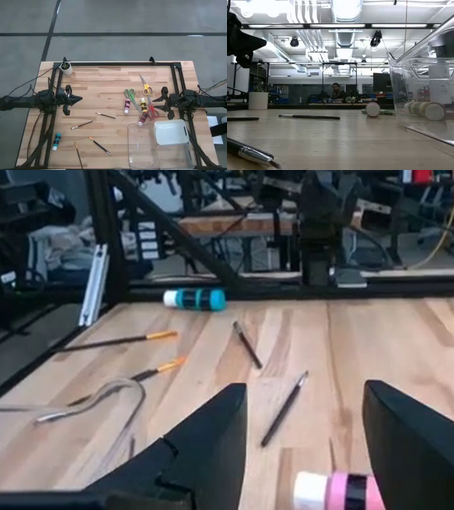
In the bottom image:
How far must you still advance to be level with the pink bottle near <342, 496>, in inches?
5.2 in.

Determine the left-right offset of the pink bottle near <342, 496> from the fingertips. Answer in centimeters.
3.5 cm right.

